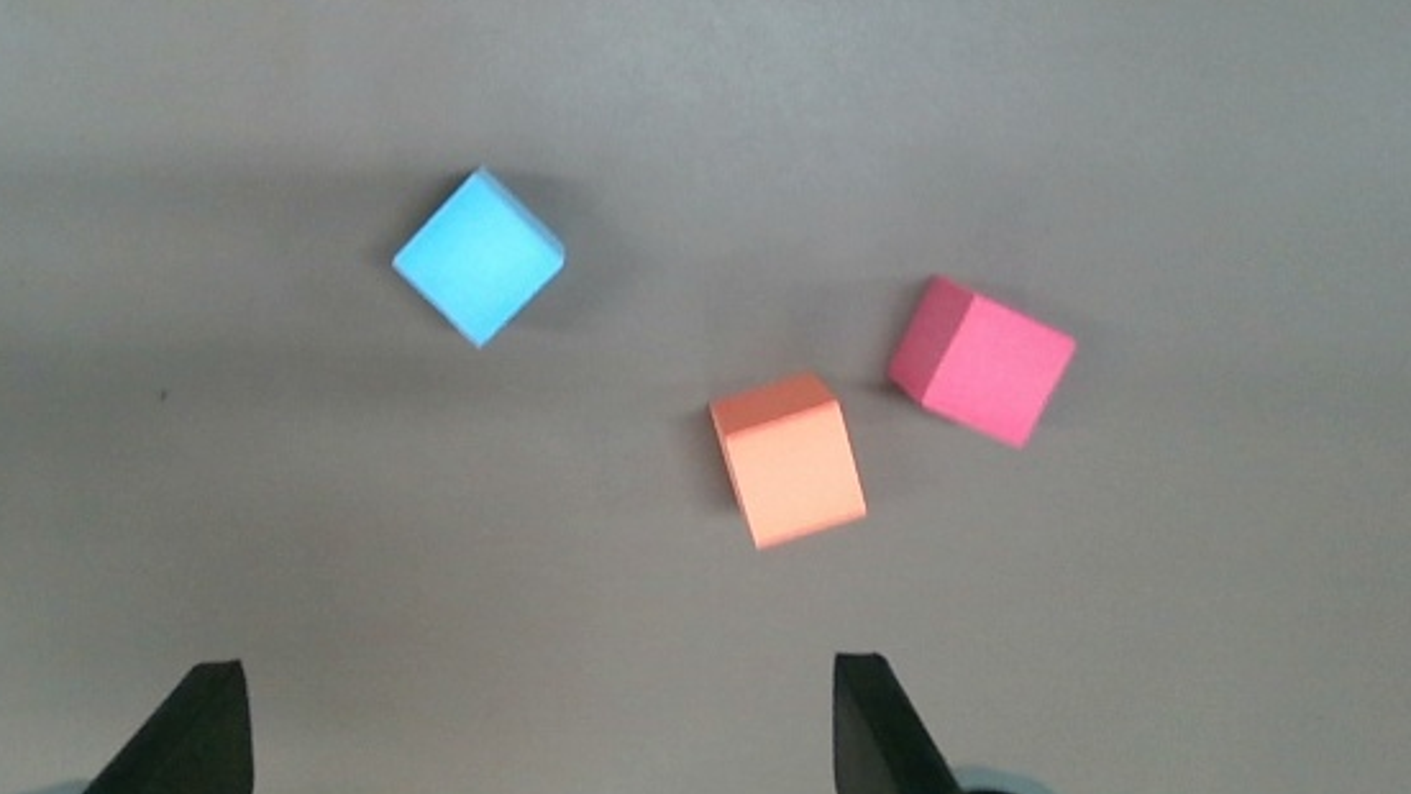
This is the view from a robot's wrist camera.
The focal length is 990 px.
**Question:** Which side edge of the image does the pink cube at (x=987, y=367) manage to be nearer to than the blue cube at (x=480, y=259), right or left?
**Answer:** right

**Question:** Is this statement false or true: the neighbour cube at (x=782, y=431) is not to the left of the blue cube at (x=480, y=259)?
**Answer:** true

**Question:** To bring the pink cube at (x=987, y=367) to the middle of the view, should the image content be dragged right or left?
**Answer:** left

